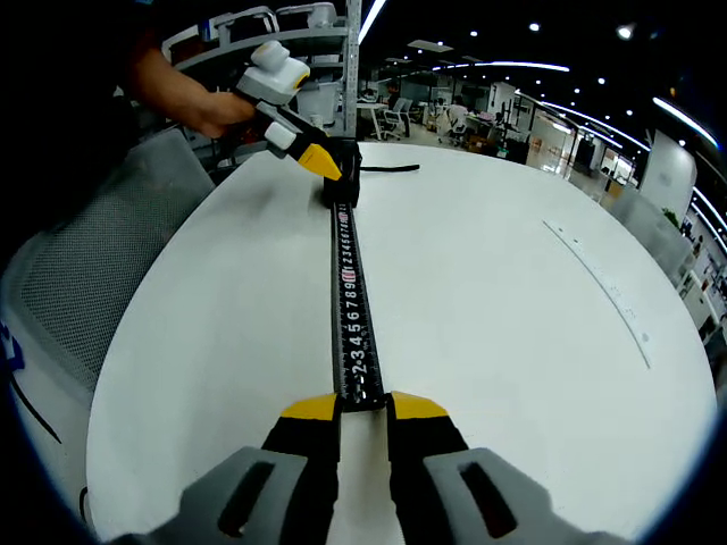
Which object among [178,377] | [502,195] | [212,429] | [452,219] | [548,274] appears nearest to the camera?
[212,429]

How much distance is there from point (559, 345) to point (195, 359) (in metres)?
0.305

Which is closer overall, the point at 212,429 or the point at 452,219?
the point at 212,429

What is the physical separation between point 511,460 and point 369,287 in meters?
0.176

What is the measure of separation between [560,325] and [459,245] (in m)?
0.144

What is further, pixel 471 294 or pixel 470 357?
pixel 471 294

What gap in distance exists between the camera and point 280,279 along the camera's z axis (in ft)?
0.690

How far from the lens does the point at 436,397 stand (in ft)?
0.447

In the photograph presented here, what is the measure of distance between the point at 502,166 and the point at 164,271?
33.27 inches

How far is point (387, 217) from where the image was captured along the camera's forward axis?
299mm

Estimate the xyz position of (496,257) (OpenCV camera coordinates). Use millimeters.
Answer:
(148, -28, 248)

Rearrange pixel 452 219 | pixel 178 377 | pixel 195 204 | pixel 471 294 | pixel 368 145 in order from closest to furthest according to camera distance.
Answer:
pixel 178 377
pixel 471 294
pixel 452 219
pixel 195 204
pixel 368 145

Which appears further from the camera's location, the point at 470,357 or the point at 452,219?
the point at 452,219

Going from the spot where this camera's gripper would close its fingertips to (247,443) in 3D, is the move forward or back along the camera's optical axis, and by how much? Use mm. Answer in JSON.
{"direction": "back", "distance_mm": 18}

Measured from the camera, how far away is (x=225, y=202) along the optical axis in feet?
1.132

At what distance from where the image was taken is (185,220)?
319 millimetres

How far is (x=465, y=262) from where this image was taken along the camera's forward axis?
237mm

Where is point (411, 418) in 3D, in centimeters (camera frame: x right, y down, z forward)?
(1.7, 5.2, 8.0)

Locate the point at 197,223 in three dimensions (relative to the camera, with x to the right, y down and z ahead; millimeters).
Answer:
(-264, -90, 296)

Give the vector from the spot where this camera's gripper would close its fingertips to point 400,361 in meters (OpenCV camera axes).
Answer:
(0.018, -0.007, 0.030)

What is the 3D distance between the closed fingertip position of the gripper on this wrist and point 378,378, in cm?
0.8

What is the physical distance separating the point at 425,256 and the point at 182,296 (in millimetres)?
255

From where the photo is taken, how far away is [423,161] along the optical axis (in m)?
0.519

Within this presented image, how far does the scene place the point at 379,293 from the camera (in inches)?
7.96

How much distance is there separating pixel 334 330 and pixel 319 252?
0.103 meters

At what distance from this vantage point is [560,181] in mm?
650

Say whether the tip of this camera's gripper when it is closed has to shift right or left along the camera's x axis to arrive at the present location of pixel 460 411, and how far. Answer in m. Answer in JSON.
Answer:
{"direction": "right", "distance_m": 0.055}
